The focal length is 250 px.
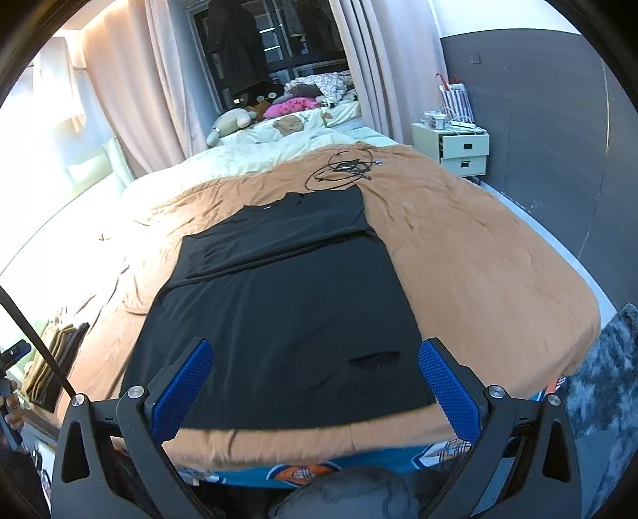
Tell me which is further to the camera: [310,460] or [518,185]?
[518,185]

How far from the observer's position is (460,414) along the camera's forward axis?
0.069 meters

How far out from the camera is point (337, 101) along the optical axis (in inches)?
57.73

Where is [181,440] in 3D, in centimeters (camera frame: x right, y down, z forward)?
(-20.8, 26.0, 27.6)

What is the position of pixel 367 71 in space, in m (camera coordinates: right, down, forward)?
(0.354, -1.399, 1.315)

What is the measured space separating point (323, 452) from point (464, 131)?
1.803 metres

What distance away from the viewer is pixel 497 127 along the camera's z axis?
3.555 ft

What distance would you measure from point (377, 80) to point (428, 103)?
454 millimetres

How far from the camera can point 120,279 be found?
758 mm

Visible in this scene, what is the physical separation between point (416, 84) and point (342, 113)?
26.45 inches

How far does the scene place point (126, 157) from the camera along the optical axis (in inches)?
52.53

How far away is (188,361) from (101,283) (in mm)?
984

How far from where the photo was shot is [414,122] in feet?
5.191

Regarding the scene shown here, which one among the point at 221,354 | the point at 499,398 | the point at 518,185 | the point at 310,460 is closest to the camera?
the point at 499,398

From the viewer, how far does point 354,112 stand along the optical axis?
151.2 centimetres

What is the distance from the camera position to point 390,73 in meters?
1.340

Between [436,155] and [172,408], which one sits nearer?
[172,408]

